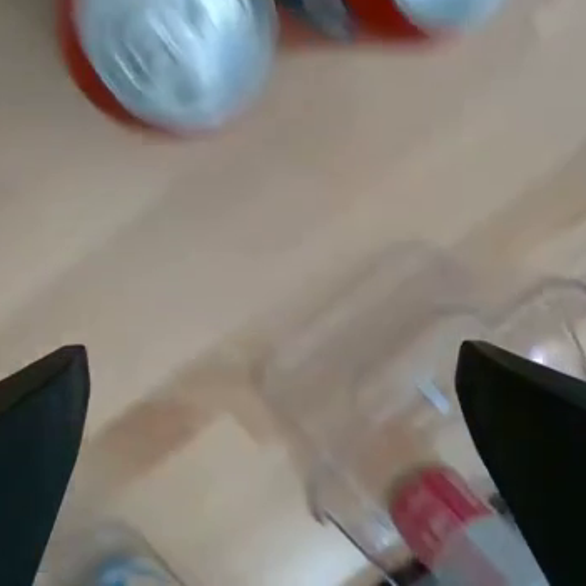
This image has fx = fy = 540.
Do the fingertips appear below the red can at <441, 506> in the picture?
no
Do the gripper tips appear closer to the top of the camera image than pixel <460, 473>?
yes
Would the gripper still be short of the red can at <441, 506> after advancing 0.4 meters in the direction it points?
no
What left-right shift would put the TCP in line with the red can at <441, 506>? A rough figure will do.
15 centimeters to the right
